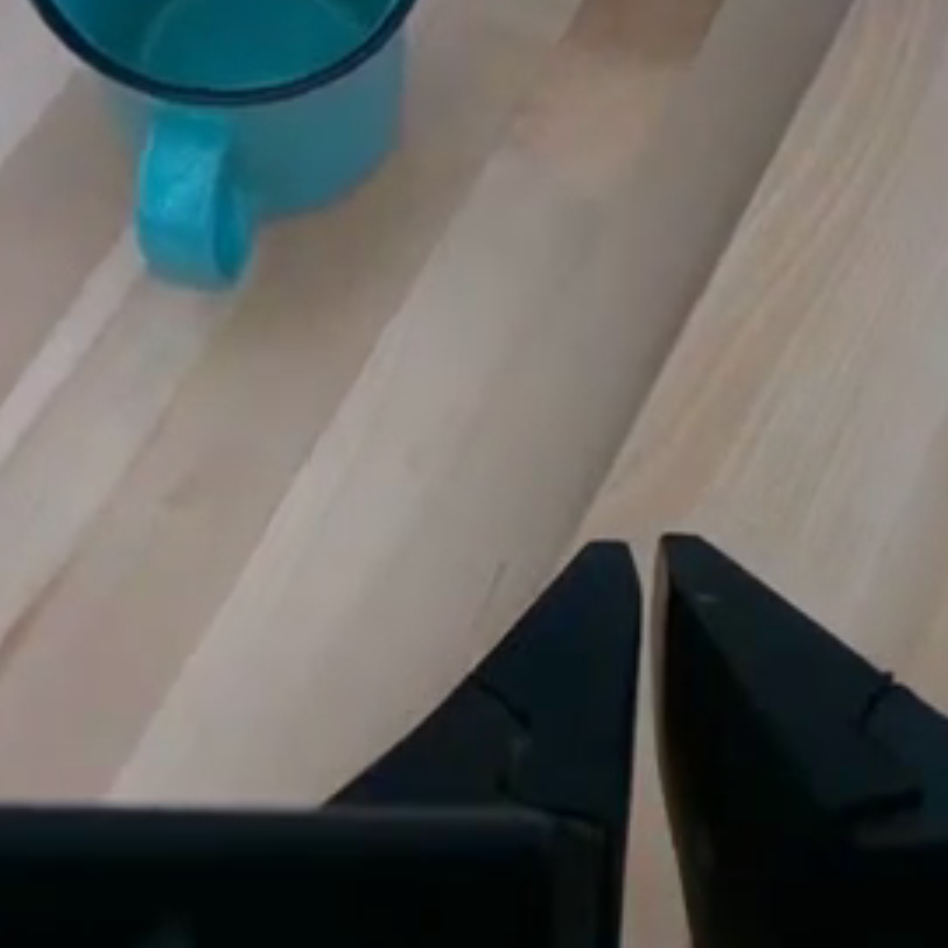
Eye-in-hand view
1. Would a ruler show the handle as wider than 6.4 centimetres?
nope
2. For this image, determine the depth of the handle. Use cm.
Depth: 32.0 centimetres.
